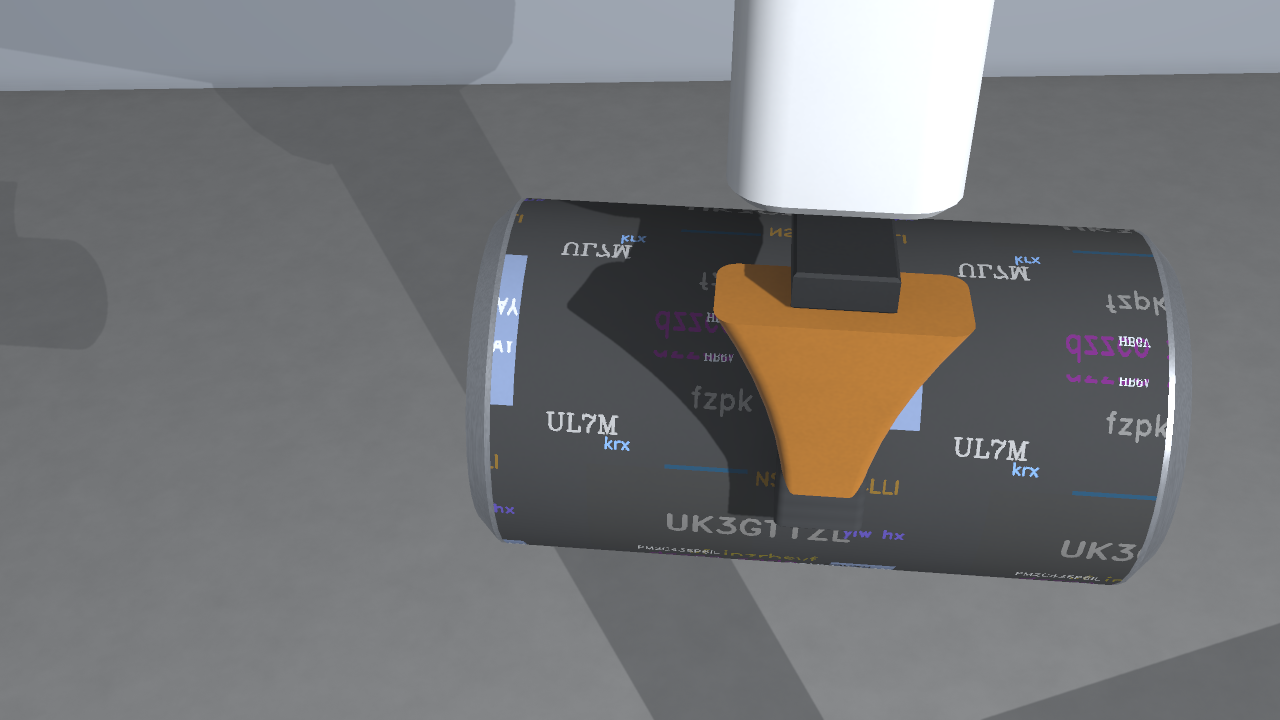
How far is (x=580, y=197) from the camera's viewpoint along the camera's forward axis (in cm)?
271.8

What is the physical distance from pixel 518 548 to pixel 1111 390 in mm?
1704

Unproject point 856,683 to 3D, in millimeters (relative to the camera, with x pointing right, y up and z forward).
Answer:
(257, -384, 1675)

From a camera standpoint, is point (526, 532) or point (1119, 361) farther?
point (526, 532)

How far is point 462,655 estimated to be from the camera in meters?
1.745

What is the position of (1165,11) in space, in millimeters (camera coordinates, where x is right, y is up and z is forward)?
(1104, 732, 2968)

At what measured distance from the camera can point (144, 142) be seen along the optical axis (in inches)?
119.08

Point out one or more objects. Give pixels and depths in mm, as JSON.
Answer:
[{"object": "can", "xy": [688, 437], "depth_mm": 238}]

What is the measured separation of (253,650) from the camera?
1.770 metres

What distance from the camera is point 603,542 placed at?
0.258 m

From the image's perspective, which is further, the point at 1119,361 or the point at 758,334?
the point at 1119,361

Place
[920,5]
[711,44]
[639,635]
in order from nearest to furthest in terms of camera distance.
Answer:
1. [920,5]
2. [639,635]
3. [711,44]

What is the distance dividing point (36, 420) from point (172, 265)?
0.472 meters

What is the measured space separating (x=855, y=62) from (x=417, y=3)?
3.034 m

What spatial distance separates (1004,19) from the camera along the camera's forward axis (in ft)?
9.863

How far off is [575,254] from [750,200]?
4.5 centimetres

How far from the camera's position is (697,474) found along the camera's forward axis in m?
0.241

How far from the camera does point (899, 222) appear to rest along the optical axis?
256 millimetres
